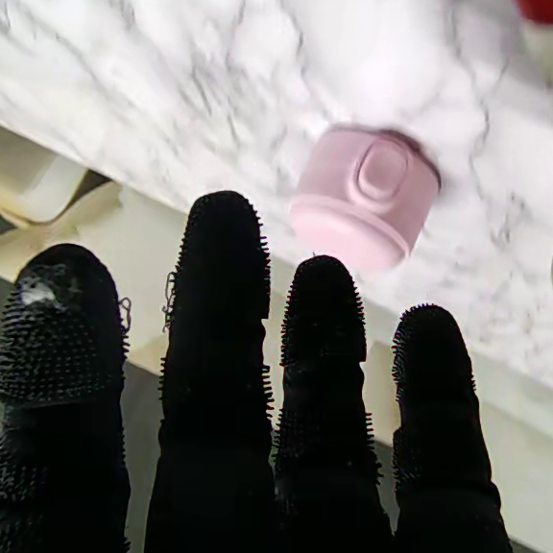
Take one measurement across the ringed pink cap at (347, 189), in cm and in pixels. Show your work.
Physical span: about 5.9 cm
Edge pixels: (304, 170), (424, 223)
Span in pixels = sqrt((424 - 304)^2 + (223 - 170)^2) = 131 px
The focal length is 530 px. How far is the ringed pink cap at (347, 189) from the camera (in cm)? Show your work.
Distance from the camera = focal length * physical span / span in pixels = 530 * 5.9 / 131 = 23.9 cm
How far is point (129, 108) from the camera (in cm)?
33.0
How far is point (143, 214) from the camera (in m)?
0.586
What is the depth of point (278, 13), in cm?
18.6
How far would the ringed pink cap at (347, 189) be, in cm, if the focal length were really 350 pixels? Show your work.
Distance from the camera = focal length * physical span / span in pixels = 350 * 5.9 / 131 = 15.8 cm
